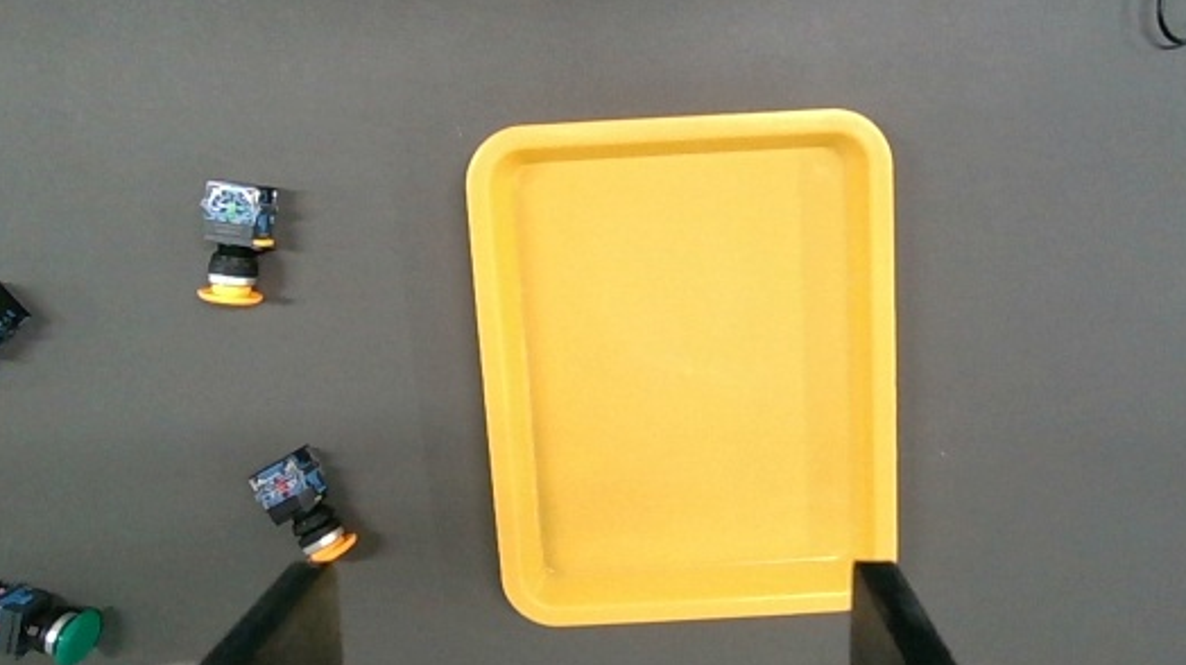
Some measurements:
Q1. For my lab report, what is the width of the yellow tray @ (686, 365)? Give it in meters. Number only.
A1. 0.264

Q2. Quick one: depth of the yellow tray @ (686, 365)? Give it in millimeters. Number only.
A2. 591

